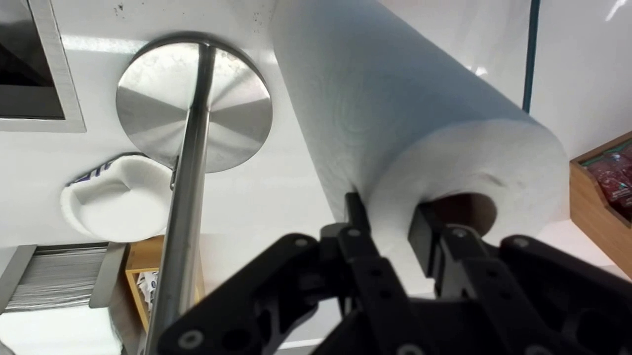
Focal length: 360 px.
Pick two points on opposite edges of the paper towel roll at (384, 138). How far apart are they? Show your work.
Physical size ≈ 8.8 cm
Endpoints: (326, 196), (460, 64)
Size in the image = sqrt((460 - 326)^2 + (196 - 64)^2) = 188 px
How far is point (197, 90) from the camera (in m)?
0.40
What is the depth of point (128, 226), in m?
0.47
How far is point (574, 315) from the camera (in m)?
0.10
